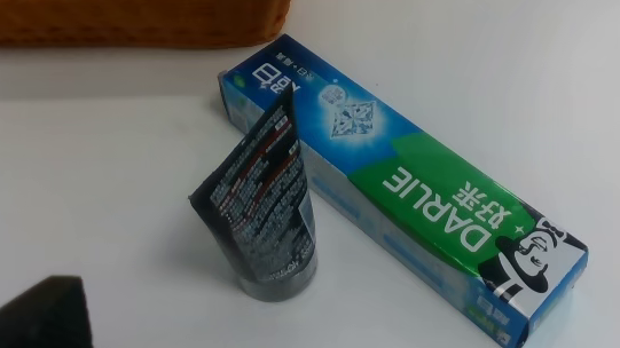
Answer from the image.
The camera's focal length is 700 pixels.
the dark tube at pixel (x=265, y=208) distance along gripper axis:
7.7 in
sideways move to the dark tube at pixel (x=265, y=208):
left by 1.6 in
